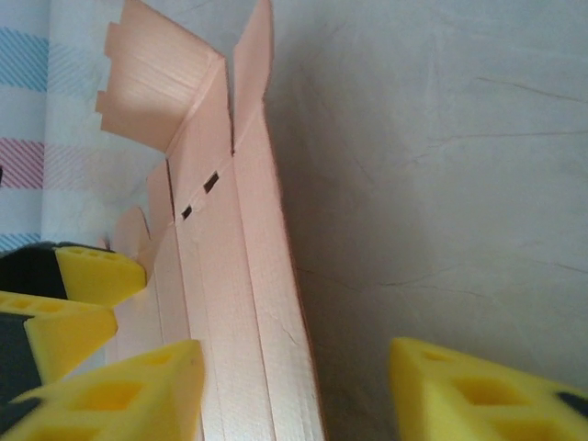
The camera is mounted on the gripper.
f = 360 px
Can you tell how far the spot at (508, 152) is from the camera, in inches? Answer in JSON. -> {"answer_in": 3.4}
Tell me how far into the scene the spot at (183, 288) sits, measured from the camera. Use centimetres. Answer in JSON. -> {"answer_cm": 21.1}
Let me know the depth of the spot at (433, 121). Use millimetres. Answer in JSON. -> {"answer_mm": 99}
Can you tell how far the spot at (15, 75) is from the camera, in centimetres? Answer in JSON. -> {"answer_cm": 59.9}
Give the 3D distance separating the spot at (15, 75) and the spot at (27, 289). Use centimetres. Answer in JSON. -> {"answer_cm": 54.8}
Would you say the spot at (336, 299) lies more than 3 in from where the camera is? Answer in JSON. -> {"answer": true}
